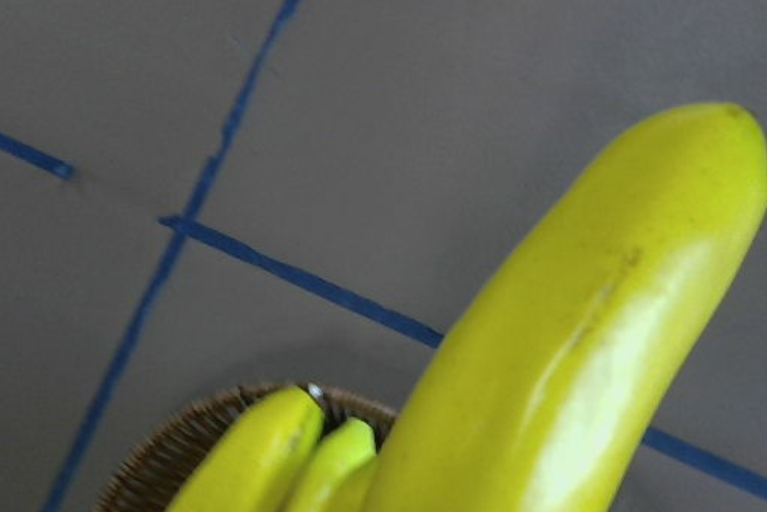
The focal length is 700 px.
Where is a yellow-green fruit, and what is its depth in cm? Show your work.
Location: (520, 426)
Opposite edges: (440, 346), (638, 439)
Span in the image = √((638 - 440)² + (439 - 346)²) = 219 px
Physical span ≈ 4.9 cm
Depth = focal length × physical span / span in the image = 700 × 4.9 / 219 = 15.7 cm
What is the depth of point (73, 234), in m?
0.441
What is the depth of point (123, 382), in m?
0.419
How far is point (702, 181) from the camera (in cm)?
16.8
